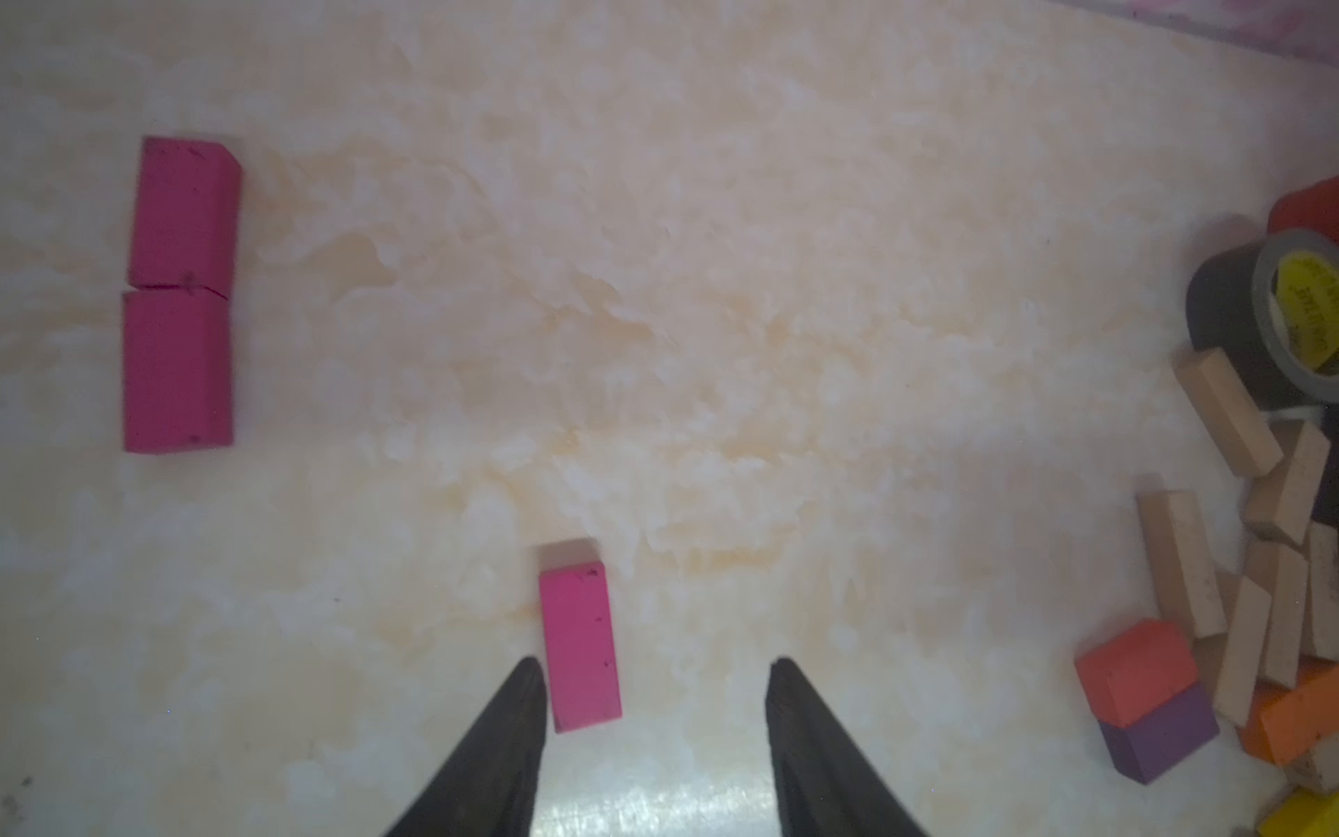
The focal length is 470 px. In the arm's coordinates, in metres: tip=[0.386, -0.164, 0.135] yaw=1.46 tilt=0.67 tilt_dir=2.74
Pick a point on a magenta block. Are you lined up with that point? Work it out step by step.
Magenta block: at (574, 591)
Where the gripper would land if lowered straight down: (600, 585)
Error right in the picture ≈ -0.011 m
Error up in the picture ≈ -0.001 m
Picture right, in the arm's axes = (cos(yaw), sin(yaw)) = (cos(1.46), sin(1.46)) = (0.111, 0.994)
Picture up, in the arm's axes = (-sin(yaw), cos(yaw)) = (-0.994, 0.111)
Move = error right × picture right + error up × picture up = -0.011 × (0.111, 0.994) + (-0.001) × (-0.994, 0.111) = (0.000, -0.011) m
Goal = tip + move = (0.386, -0.164) + (0.000, -0.011) = (0.386, -0.175) m
Length of the move = √(0.000² + (-0.011)²) = 0.011 m
Lined up (within 0.02 m)? 0.011 < 0.02, so yes
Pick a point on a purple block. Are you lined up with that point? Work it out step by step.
Purple block: at (1178, 727)
Where the gripper would land if lowered straight down: (600, 585)
Error right in the picture ≈ 0.304 m
Error up in the picture ≈ -0.077 m
Picture right, in the arm's axes = (cos(yaw), sin(yaw)) = (cos(1.46), sin(1.46)) = (0.111, 0.994)
Picture up, in the arm's axes = (-sin(yaw), cos(yaw)) = (-0.994, 0.111)
Move = error right × picture right + error up × picture up = 0.304 × (0.111, 0.994) + (-0.077) × (-0.994, 0.111) = (0.110, 0.294) m
Goal = tip + move = (0.386, -0.164) + (0.110, 0.294) = (0.496, 0.130) m
Length of the move = √(0.110² + 0.294²) = 0.314 m
Lined up (within 0.02 m)? 0.314 ≥ 0.02, so no
